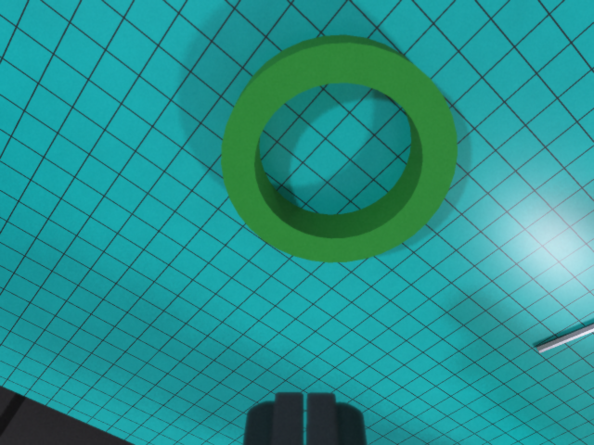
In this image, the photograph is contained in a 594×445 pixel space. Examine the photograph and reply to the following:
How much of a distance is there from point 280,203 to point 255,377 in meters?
0.151

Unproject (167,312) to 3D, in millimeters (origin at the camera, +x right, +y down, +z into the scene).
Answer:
(-84, 59, 269)

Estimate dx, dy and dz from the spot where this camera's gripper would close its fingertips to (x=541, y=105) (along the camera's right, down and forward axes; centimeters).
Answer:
(11.4, -10.2, 9.9)

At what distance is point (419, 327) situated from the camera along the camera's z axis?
272mm

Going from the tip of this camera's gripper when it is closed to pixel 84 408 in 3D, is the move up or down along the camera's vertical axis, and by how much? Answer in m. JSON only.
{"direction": "down", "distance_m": 0.098}

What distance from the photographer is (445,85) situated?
7.55 inches

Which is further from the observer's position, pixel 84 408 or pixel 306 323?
pixel 84 408

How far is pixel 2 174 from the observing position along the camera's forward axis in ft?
0.720

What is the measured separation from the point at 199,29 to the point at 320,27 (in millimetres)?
53

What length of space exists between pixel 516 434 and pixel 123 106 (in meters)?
0.367

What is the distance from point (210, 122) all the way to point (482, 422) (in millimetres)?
302

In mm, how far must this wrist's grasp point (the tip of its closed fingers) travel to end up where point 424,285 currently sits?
174

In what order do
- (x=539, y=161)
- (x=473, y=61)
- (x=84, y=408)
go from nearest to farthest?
(x=473, y=61)
(x=539, y=161)
(x=84, y=408)

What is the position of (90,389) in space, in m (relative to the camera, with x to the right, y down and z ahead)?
(-0.155, 0.126, 0.311)

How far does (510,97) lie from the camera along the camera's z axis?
194mm

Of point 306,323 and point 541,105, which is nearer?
point 541,105

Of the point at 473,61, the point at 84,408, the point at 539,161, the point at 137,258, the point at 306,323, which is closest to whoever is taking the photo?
the point at 473,61

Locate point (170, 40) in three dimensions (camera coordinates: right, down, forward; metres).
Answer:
(-0.056, -0.081, 0.184)

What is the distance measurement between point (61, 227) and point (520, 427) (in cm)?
36.0

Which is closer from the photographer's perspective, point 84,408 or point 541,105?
point 541,105

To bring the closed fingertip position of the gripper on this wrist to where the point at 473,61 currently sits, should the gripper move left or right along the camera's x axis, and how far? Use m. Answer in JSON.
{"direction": "right", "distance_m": 0.078}

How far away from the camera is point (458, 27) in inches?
7.04

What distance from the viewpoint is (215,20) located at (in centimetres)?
17.9

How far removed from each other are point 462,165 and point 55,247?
23.3 centimetres

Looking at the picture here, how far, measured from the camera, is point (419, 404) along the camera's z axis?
12.33 inches

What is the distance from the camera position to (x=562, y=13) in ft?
0.576

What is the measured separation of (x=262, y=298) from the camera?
0.261 metres
